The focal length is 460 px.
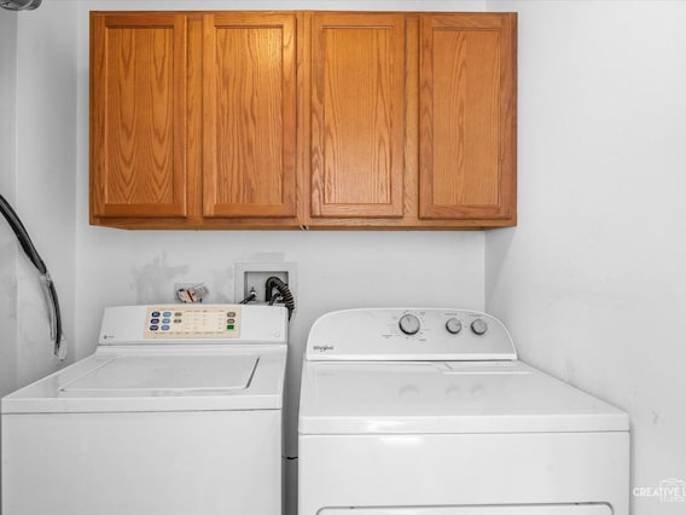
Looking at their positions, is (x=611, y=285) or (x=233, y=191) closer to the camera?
(x=611, y=285)

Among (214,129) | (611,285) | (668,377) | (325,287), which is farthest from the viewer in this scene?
(325,287)

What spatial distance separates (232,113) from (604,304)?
4.49ft

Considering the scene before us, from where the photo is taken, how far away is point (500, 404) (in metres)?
1.19

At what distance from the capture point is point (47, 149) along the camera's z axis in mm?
1797

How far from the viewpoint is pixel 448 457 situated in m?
1.09

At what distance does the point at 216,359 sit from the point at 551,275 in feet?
3.86

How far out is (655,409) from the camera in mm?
1052

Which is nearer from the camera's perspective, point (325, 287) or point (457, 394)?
point (457, 394)

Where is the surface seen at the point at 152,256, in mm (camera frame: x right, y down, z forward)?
(-857, -3, 2075)

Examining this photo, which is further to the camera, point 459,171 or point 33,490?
point 459,171

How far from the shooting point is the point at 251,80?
170cm

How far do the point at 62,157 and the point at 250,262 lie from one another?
88cm

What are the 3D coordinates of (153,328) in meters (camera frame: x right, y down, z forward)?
(-0.74, 0.28, 1.80)

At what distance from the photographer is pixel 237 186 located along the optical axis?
1717 mm

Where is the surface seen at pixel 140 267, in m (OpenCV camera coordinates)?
(-0.91, 0.05, 2.07)

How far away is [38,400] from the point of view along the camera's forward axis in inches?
45.8

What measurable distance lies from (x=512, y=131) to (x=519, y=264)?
0.50m

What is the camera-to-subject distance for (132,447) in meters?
1.17

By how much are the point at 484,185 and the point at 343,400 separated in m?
0.99

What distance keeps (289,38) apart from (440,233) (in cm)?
105

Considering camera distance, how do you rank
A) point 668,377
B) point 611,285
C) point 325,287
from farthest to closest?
point 325,287 > point 611,285 > point 668,377

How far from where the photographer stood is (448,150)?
5.68 feet
